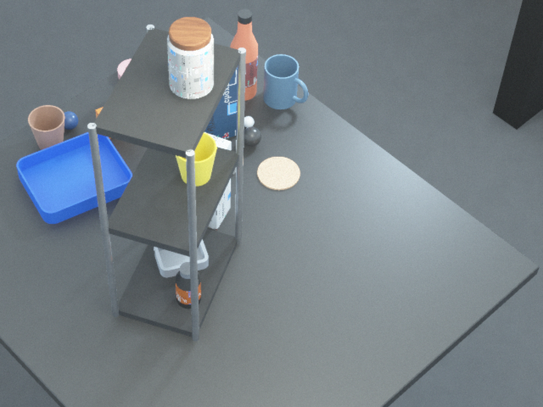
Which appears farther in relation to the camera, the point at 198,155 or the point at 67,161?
the point at 67,161

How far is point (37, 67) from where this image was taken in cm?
372.3

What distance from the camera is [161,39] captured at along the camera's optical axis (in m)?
1.927

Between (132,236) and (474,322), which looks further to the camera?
(474,322)

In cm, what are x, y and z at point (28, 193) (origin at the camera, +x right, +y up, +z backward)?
(-50.5, 2.0, -238.6)

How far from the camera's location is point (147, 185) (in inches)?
81.11

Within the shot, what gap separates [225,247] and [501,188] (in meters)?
1.410

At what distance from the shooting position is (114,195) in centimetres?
237.8

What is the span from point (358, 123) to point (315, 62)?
30.0 centimetres

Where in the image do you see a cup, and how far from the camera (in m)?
(47, 125), 2.477 m

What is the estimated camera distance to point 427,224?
7.794ft

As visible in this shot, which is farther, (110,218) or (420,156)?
(420,156)

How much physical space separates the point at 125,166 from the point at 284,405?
2.084 feet

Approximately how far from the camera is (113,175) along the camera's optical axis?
2.425 meters

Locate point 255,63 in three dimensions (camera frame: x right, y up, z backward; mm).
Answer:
(-34, 307, -2512)

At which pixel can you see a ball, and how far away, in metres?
[252, 136], 2.463 metres

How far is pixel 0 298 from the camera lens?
222.4 centimetres

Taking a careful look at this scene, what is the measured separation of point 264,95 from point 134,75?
729 mm

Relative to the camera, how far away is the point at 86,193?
239.2cm
